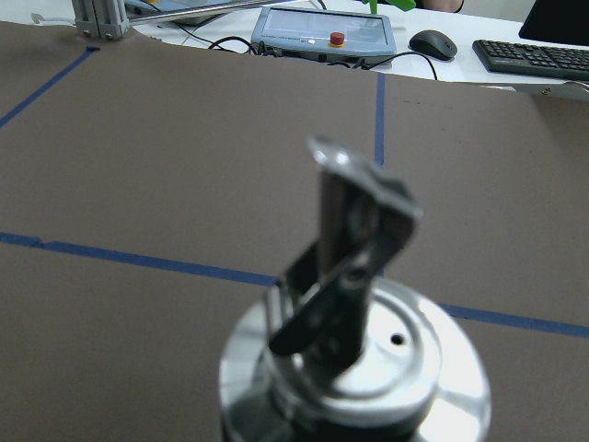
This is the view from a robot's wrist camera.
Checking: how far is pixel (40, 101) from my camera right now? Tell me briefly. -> Pixel (40, 101) has a depth from the camera of 48.0 centimeters.
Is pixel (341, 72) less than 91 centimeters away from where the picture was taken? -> yes
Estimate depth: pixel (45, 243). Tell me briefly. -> Pixel (45, 243) appears at a camera distance of 33.2 centimeters.
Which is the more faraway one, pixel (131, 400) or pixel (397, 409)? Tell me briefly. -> Measured from the camera, the farther of pixel (131, 400) and pixel (397, 409) is pixel (131, 400).
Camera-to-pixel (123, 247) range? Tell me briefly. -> The range from the camera to pixel (123, 247) is 33.5 centimeters.
